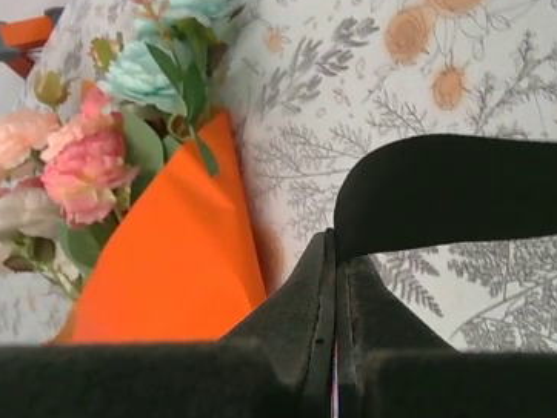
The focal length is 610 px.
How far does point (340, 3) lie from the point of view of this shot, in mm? It's about 341 millimetres away.
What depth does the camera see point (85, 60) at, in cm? About 57.7 centimetres.
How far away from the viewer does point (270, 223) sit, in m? 0.401 metres.
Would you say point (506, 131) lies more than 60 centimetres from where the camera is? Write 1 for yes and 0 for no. 0
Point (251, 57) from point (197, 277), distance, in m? Around 0.148 metres.
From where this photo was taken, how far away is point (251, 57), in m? About 0.402 metres from the camera.
